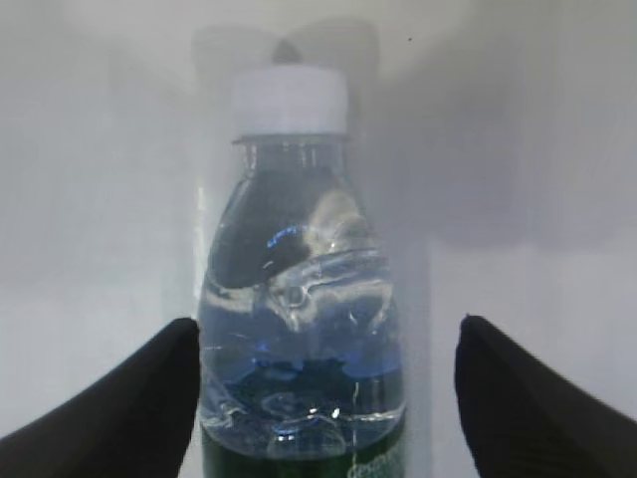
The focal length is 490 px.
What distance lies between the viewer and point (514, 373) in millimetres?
90

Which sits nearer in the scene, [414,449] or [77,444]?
[77,444]

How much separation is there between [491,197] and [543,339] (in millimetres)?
55

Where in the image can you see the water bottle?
[300,330]

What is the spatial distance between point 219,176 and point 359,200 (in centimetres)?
4.8

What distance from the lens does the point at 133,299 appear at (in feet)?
0.547

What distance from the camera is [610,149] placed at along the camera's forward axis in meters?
0.169

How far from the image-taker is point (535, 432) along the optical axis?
0.080 m

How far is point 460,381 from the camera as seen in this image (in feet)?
0.378

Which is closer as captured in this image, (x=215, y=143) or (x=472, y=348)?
(x=472, y=348)

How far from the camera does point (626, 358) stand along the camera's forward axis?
0.179 metres

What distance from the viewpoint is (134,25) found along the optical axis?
15.6 centimetres

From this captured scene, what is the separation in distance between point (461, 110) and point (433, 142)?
1.4 centimetres

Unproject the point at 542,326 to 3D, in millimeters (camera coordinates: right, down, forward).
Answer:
(80, 37, 175)

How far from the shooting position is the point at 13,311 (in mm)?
166

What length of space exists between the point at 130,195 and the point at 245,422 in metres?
0.082

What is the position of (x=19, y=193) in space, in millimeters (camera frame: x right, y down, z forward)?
(-97, -9, 160)
